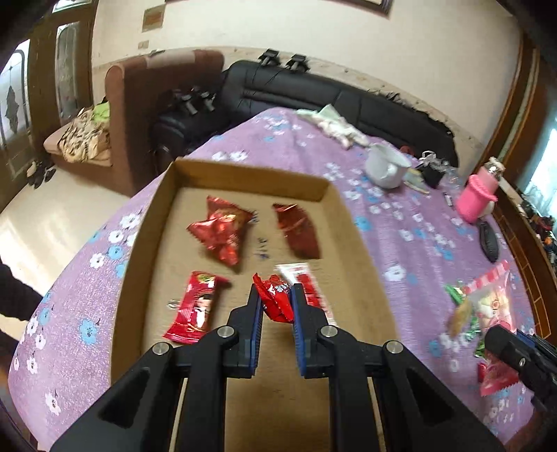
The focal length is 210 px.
Distance between the long red bar @ (195, 308) and the white mug @ (386, 167) please
Reply in plain English.
I'd say 35.8 cm.

What's the distance from my viewpoint to the small red candy wrapper @ (277, 301)? Reply in plain English.
The small red candy wrapper @ (277, 301) sits about 10.9 cm away.

how far away is the white mug @ (386, 167) from the camera in this shot
Reply in plain English.
I'd estimate 32.9 cm.

What's the depth to the surface at (177, 357)? Reply in plain English.
6.7 cm or so.

From the viewpoint of this shot, is the shallow cardboard box @ (244, 174) under 20 cm away? Return a boolean.
False

Looking at this photo, is the surface at (350, 78) farther from the camera than the long red bar @ (195, 308)? Return a boolean.
True

Of the surface at (306, 262) and the surface at (265, 390), is the latter farther from the camera? Return a boolean.
False

